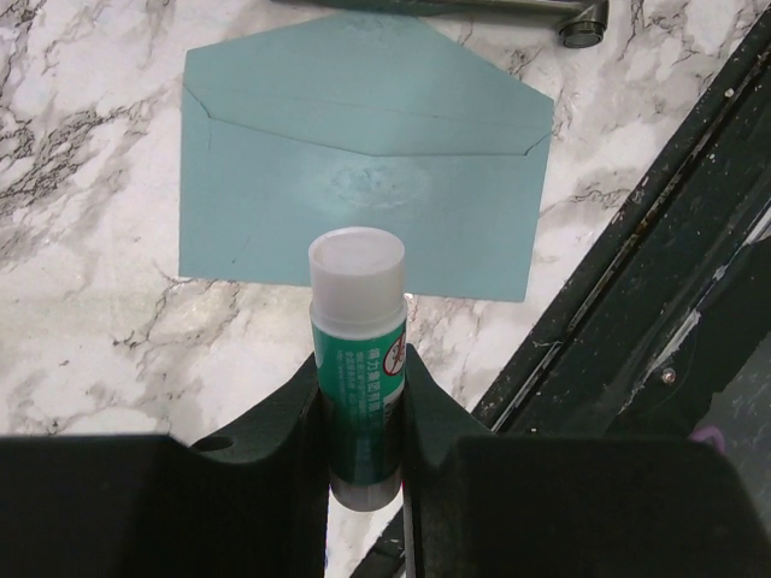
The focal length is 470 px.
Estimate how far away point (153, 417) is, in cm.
30.0
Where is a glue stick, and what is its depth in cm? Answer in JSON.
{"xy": [357, 261], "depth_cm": 8.5}
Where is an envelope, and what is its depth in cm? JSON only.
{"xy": [346, 119], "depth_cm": 28.1}
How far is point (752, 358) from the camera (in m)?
0.345
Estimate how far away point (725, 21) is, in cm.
29.8
